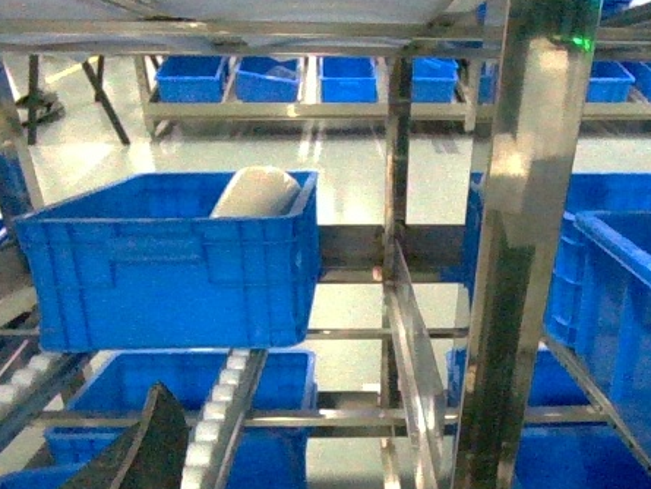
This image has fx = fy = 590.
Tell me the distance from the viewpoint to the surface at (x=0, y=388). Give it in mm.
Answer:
687 mm.
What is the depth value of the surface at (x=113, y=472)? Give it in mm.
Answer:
82 mm.
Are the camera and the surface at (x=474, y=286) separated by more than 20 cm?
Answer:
Yes.
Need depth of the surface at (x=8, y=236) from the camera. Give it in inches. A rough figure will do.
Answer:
45 in.
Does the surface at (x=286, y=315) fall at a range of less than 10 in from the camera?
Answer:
No.
